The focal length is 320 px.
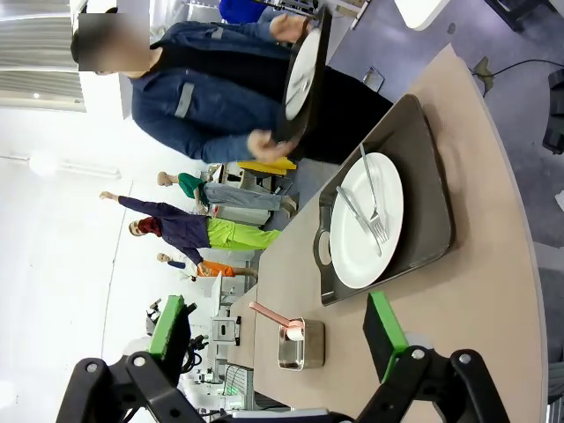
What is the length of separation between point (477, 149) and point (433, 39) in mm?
1740

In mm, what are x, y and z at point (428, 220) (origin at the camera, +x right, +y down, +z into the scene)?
(216, 5, 441)

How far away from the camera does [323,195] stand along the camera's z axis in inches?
30.21

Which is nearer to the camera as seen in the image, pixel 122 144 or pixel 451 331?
pixel 451 331

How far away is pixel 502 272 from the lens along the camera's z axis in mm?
301

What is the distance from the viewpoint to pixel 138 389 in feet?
0.263

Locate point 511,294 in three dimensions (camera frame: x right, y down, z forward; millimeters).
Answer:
(252, 85, 282)

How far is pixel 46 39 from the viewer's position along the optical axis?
2813 millimetres

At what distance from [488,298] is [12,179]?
6179mm

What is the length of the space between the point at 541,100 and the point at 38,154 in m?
6.190

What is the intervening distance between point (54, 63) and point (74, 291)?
329.8 centimetres

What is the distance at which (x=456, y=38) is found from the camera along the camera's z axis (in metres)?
1.421

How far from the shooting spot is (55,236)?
4.159 meters

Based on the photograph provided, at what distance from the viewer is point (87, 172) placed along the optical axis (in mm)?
4780

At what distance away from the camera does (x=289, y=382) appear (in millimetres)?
839

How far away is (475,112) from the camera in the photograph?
37.1cm

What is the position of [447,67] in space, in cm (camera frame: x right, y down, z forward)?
(26.7, -24.3, 43.2)

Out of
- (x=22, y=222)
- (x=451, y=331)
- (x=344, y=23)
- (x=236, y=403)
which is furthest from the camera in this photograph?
(x=22, y=222)

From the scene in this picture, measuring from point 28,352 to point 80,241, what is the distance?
198.3 centimetres

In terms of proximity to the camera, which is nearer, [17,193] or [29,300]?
[29,300]

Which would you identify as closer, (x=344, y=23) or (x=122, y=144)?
(x=344, y=23)

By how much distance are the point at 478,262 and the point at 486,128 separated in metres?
0.174

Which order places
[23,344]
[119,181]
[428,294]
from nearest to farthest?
[428,294] < [23,344] < [119,181]
